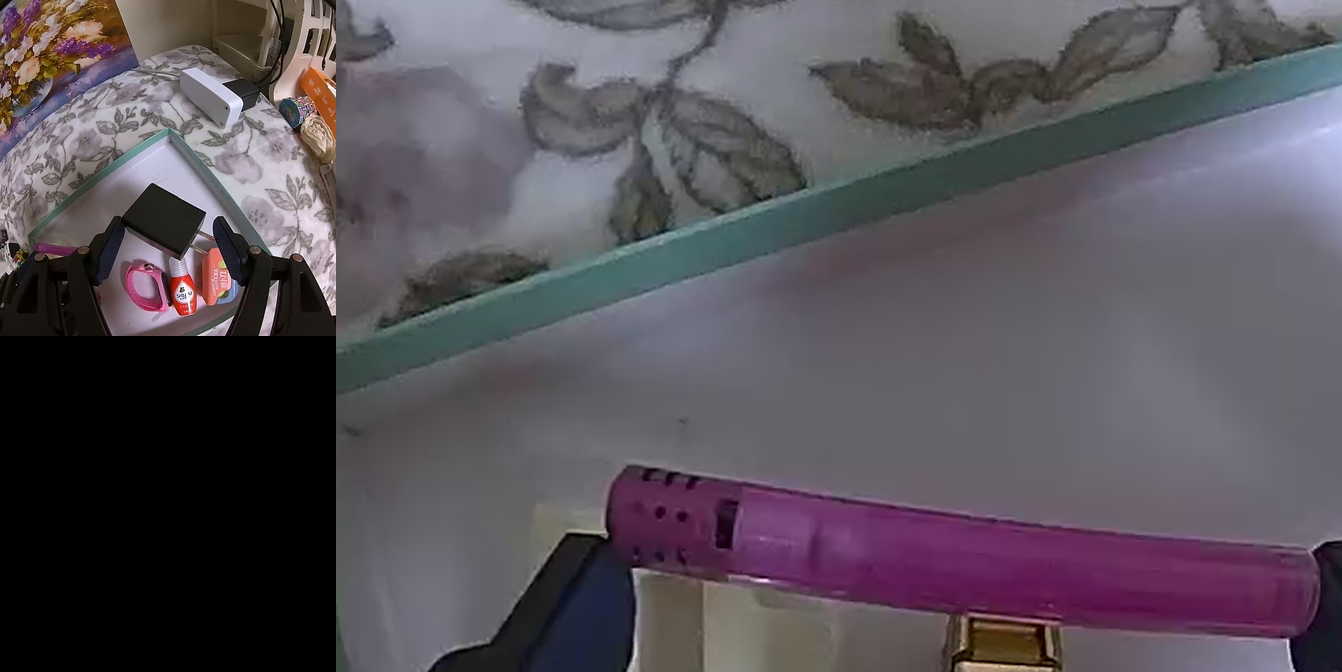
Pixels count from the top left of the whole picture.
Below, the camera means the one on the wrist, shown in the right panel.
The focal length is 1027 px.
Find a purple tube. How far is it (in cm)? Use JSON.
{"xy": [961, 564], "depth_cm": 10.3}
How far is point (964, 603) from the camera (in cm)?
10.4
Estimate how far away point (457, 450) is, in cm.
17.0
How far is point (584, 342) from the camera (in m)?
0.173
